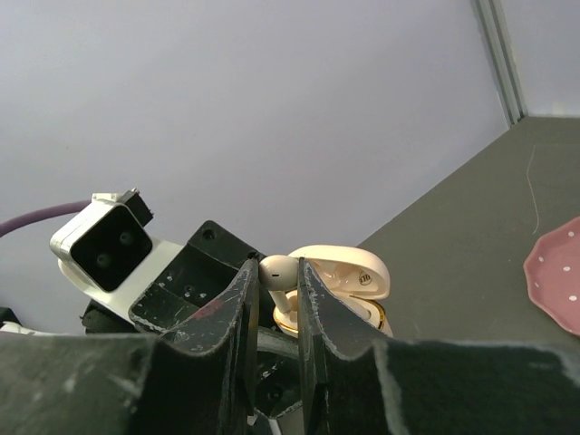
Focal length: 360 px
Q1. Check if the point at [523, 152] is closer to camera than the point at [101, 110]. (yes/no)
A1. No

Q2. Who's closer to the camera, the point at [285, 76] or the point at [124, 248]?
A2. The point at [124, 248]

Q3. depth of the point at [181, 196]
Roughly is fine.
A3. Around 606 mm

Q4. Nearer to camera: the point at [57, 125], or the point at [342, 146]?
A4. The point at [57, 125]

